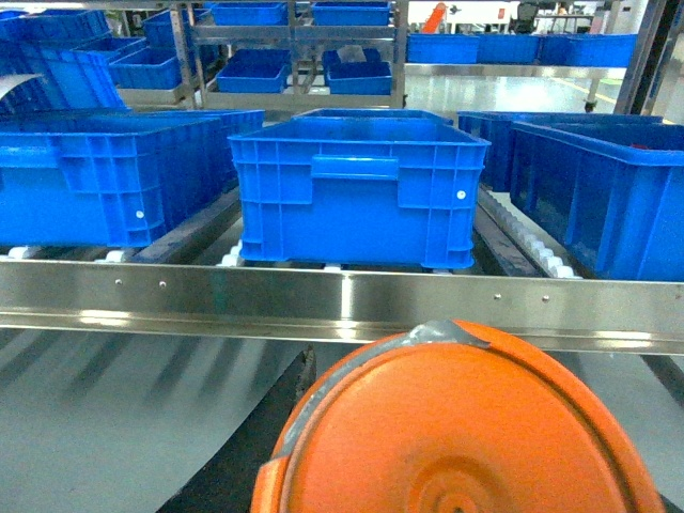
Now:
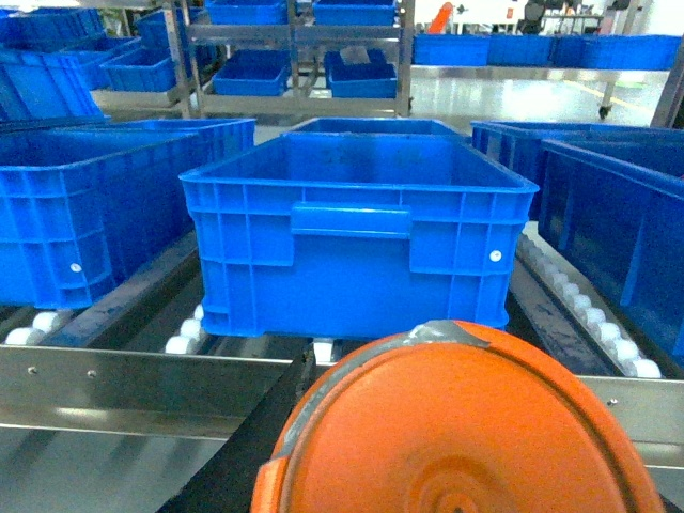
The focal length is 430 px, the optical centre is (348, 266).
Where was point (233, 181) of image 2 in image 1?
[269, 139]
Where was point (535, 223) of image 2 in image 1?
[508, 193]
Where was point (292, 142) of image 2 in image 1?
[301, 124]
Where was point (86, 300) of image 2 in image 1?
[146, 241]
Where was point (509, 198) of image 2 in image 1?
[468, 149]
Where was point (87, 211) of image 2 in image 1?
[149, 169]
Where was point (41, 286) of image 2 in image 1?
[113, 229]
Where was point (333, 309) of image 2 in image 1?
[341, 239]
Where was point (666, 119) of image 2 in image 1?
[624, 106]
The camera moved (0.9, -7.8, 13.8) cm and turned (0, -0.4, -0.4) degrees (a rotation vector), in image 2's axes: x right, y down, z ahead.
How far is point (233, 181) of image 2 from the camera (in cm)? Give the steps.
In image 1: (269, 139)
Lens distortion: small
Without the rotation = (269, 139) rotated by (0, 0.4, 0.4) degrees = (273, 139)
Parallax in y = 139 - 181 = -42 px
Pixels from centre = 139 - 266 = -127 px
Depth = (focal length · move down - pixels from centre · move ahead) / parallax = (430 · (-7.8) - (-127) · 13.8) / (-42) = (-3354 - (-1752.6)) / (-42) = -1601.4 / (-42) = 38.1 cm
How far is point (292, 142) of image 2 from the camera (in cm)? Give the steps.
In image 1: (301, 124)
Lens distortion: small
Without the rotation = (301, 124) rotated by (0, 0.4, 0.4) degrees = (305, 124)
Parallax in y = 124 - 142 = -18 px
Pixels from centre = 124 - 266 = -142 px
Depth = (focal length · move down - pixels from centre · move ahead) / parallax = (430 · (-7.8) - (-142) · 13.8) / (-18) = (-3354 - (-1959.6)) / (-18) = -1394.4 / (-18) = 77.5 cm
